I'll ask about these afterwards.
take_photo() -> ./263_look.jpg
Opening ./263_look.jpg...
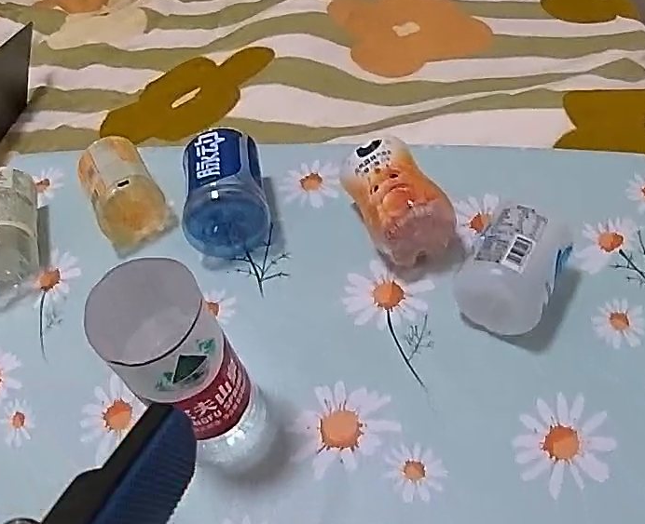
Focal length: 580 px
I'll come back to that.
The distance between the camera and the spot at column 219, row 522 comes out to 31.3 cm.
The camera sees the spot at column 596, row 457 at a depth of 29.9 cm.
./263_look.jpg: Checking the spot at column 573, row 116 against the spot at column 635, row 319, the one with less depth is the spot at column 635, row 319.
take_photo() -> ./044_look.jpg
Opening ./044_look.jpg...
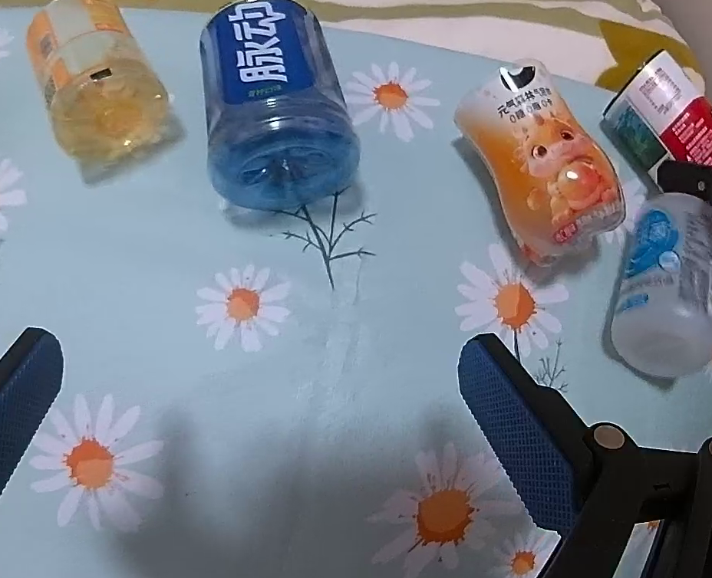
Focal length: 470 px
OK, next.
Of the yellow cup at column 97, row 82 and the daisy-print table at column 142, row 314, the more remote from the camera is the daisy-print table.
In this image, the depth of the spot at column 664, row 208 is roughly 20.6 cm.
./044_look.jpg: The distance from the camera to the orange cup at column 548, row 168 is 18.8 cm.
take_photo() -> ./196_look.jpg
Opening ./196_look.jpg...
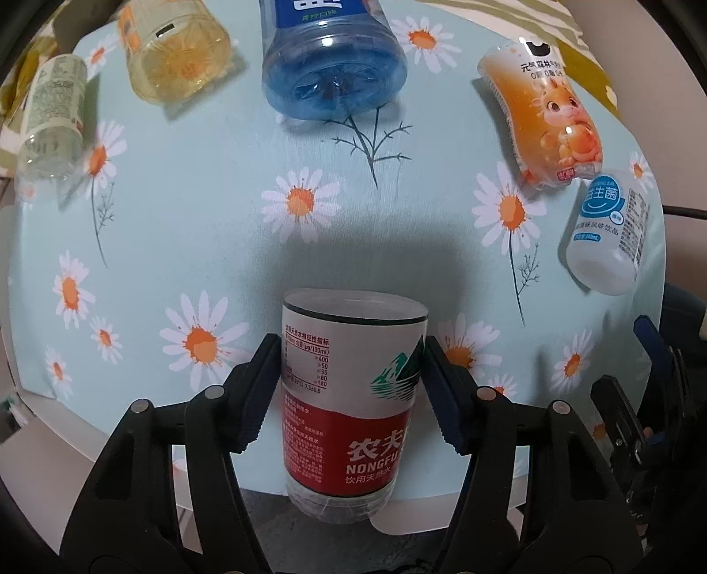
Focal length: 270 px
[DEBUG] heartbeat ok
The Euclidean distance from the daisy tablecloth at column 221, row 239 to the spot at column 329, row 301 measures 7.6 cm.
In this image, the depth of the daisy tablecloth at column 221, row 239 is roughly 13.4 cm.
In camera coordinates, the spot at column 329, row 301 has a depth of 10.0 cm.
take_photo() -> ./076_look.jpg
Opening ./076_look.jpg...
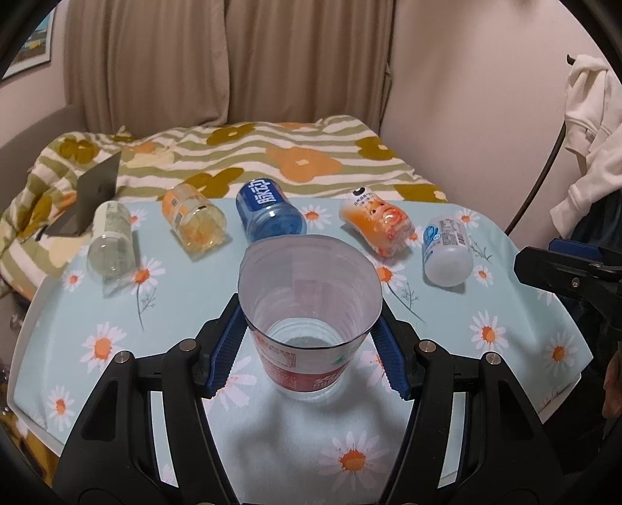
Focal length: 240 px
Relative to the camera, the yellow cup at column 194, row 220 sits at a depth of 24.0 cm.
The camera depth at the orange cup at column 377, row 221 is 26.5 cm.
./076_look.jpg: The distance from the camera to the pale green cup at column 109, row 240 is 19.7 cm.
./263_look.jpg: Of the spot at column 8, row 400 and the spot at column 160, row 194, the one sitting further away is the spot at column 160, row 194.
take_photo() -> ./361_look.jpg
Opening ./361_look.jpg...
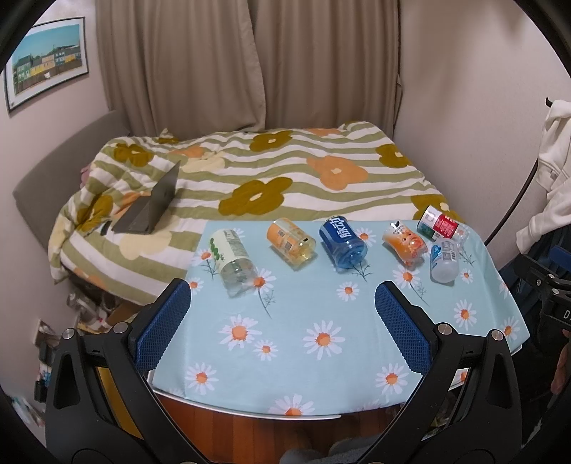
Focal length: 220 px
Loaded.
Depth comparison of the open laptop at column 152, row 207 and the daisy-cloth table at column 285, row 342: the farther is the open laptop.
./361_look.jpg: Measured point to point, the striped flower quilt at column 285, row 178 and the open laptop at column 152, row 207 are 54.7 cm apart.
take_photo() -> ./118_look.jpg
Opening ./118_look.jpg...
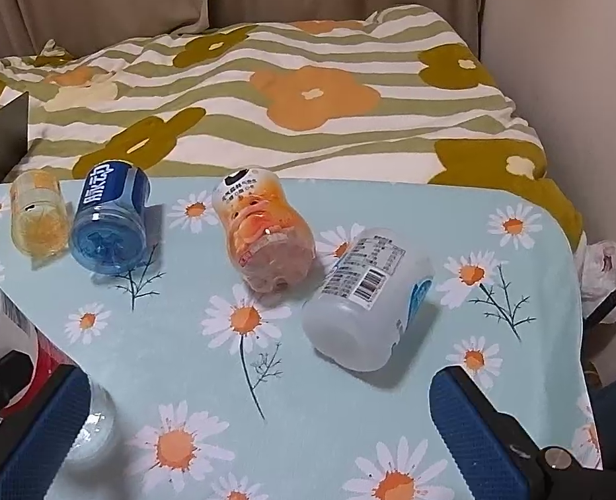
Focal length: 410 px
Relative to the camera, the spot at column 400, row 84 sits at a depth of 87.0 cm.
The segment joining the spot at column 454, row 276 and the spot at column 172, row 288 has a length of 21.9 cm.
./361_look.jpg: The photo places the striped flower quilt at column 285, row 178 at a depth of 91.3 cm.
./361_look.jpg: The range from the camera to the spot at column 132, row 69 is 101.1 cm.
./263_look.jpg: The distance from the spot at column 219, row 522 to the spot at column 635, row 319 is 30.4 cm.
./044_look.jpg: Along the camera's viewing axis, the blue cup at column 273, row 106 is 16.8 cm out.
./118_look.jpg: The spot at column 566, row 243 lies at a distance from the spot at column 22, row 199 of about 47.4 cm.
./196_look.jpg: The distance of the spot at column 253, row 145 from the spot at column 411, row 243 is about 10.1 cm.
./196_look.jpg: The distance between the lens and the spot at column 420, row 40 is 13.0 cm.
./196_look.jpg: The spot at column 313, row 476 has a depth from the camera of 9.1 cm.
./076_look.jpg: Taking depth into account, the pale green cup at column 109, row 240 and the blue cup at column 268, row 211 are 18.7 cm apart.
